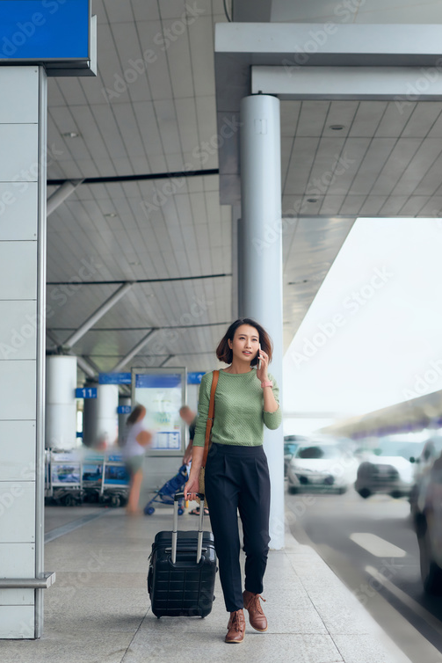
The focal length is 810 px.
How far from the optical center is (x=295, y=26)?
8766mm

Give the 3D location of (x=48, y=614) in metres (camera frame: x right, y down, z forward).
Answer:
(-1.08, 1.77, 5.05)

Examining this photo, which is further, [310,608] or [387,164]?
[387,164]

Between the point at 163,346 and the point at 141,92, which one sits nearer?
the point at 141,92

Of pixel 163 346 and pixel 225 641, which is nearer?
pixel 225 641

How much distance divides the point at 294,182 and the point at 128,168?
573 cm

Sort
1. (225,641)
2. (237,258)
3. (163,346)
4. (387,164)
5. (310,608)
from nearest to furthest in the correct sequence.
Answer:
(225,641)
(310,608)
(387,164)
(237,258)
(163,346)

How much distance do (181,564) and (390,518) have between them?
11.3 meters

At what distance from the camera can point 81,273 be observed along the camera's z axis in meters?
27.4

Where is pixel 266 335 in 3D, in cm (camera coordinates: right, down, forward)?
(26, 2, 457)

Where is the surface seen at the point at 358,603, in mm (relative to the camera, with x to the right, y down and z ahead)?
(959, 1904, 5595)

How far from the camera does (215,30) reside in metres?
8.74

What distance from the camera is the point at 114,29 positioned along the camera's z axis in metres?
12.4

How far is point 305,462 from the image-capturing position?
76.4 ft

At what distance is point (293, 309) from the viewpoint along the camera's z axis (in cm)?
3263

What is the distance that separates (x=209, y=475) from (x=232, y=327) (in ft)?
2.74

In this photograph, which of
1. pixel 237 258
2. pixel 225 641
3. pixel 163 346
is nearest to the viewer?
pixel 225 641

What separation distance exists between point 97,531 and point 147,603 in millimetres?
5800

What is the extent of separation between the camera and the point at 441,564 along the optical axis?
628 cm

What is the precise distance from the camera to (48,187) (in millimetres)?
19099

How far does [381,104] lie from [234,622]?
719cm

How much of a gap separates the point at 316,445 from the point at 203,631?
1889 centimetres

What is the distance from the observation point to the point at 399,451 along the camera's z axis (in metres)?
27.1
